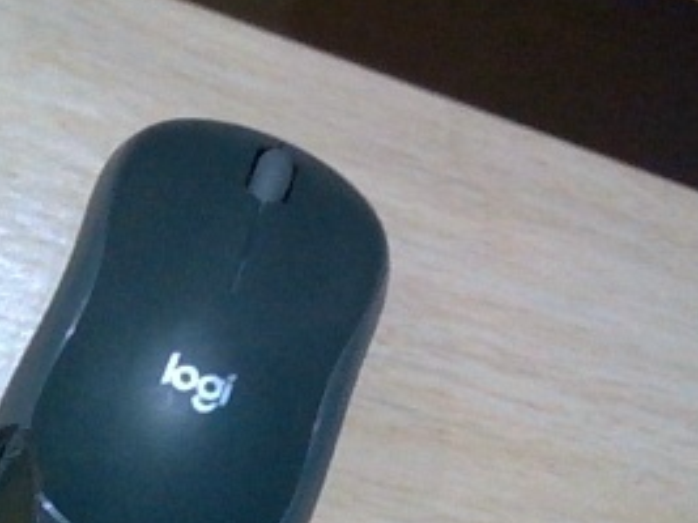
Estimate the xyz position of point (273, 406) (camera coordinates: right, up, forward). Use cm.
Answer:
(-1.2, -2.3, 16.7)

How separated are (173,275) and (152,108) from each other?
65mm

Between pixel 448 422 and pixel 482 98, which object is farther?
pixel 482 98

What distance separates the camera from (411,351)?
22.0 cm

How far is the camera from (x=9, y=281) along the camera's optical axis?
0.651 ft

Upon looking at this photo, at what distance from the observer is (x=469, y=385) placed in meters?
0.221

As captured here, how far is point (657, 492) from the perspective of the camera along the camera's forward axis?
22.5 cm

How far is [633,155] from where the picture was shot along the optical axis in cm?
26.3

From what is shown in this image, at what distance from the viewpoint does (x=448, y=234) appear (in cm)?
23.5

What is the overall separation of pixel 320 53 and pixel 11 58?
70 millimetres

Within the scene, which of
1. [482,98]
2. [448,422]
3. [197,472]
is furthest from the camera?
[482,98]

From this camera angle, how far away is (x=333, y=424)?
176 millimetres

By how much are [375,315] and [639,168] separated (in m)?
0.102

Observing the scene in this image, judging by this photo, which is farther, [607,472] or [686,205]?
[686,205]

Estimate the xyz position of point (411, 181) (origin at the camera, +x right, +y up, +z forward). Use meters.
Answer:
(0.014, 0.018, 0.238)

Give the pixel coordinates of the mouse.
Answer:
(205, 375)

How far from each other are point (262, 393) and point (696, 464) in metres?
0.114

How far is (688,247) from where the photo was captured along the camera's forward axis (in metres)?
0.256
